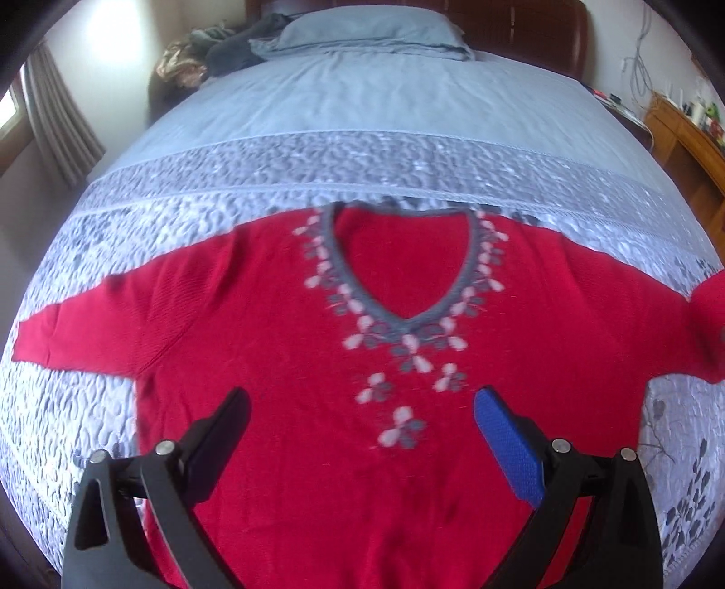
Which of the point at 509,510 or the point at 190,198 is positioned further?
the point at 190,198

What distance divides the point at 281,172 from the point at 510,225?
30.1 centimetres

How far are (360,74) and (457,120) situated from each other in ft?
1.201

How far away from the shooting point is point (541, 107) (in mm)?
459

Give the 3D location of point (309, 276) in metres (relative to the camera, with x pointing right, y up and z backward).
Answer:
(-0.047, 0.029, -0.246)

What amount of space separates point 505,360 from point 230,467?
0.220 m

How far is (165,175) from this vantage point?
0.369 metres

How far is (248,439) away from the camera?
0.559ft

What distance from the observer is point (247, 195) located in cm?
31.9

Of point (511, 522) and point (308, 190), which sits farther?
point (308, 190)

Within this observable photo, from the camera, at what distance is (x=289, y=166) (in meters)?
0.347

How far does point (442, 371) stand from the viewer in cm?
19.6

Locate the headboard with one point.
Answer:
[520, 32]

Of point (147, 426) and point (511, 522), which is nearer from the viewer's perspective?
point (511, 522)

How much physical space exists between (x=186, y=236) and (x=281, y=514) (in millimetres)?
312

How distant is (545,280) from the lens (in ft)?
0.743

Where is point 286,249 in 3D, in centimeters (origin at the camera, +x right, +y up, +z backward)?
(-7.5, 5.8, -26.5)

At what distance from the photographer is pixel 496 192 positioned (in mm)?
302
